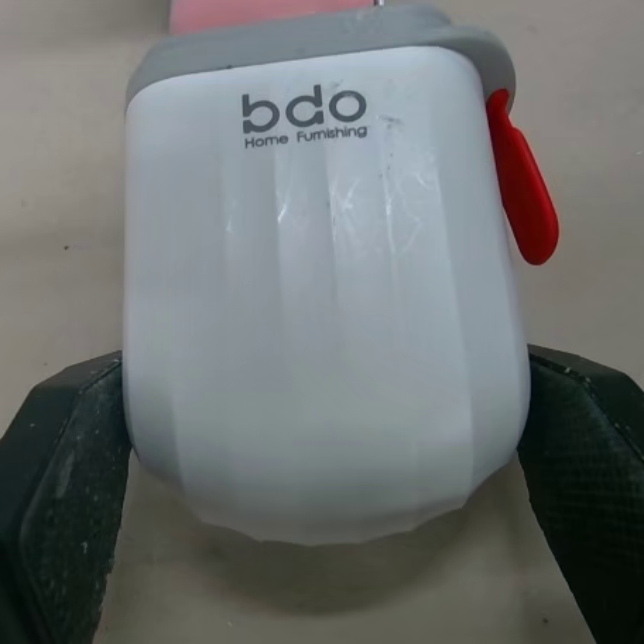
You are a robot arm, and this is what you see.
the red latch-the lid closer to camera = the lid
the lid_width = 57 mm
line length the lid to the red latch = 48 mm
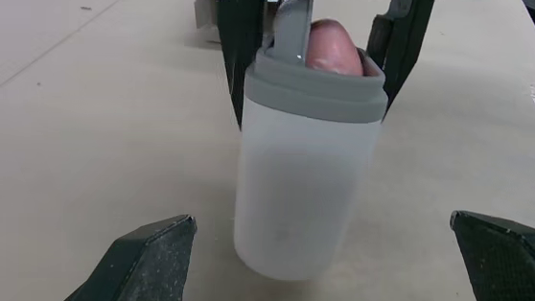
the soap pack-the soap case closer to camera = the soap case
the soap case_width = 44 mm
line length the soap case to the soap pack = 224 mm
